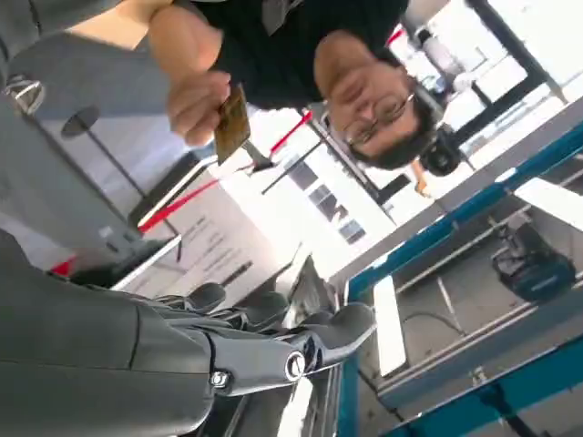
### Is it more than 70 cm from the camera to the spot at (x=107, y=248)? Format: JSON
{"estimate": true}

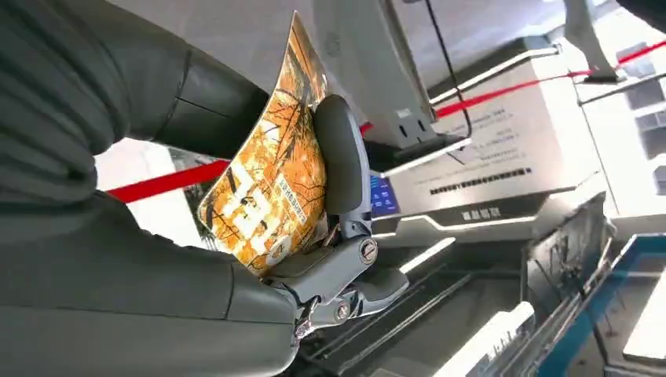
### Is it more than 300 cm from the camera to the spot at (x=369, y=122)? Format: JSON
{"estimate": false}

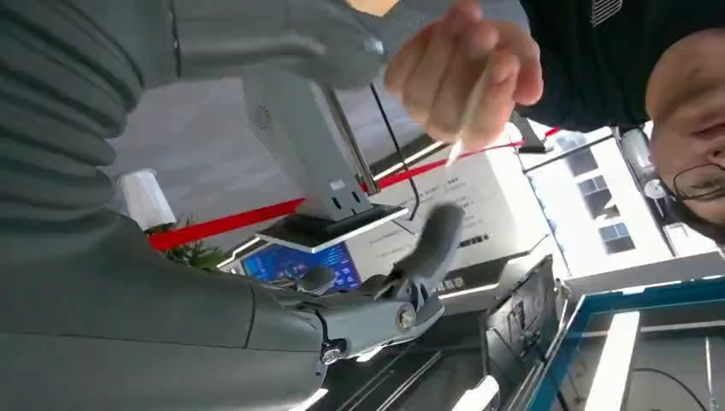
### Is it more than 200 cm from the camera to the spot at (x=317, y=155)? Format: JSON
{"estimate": false}

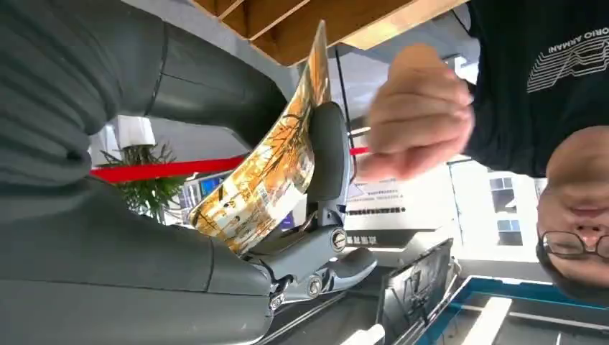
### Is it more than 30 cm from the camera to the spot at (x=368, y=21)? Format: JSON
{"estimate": false}

